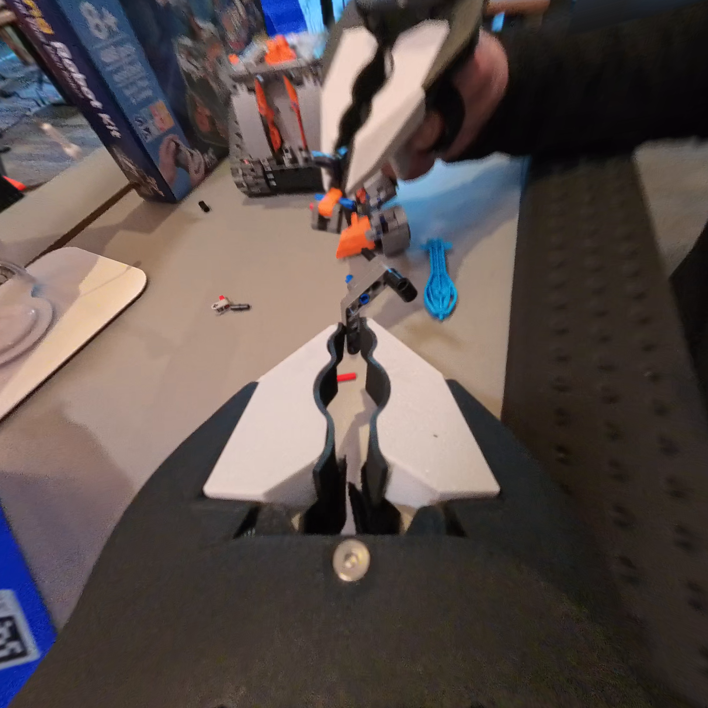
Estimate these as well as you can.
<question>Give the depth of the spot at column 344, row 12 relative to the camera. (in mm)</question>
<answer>187 mm.</answer>
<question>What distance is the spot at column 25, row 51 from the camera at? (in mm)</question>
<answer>3721 mm.</answer>
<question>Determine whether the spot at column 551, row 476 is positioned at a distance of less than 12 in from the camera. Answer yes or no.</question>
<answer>Yes.</answer>
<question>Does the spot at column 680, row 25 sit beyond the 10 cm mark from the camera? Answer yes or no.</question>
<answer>Yes.</answer>
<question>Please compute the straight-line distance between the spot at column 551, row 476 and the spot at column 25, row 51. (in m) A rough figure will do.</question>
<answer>6.73 m.</answer>
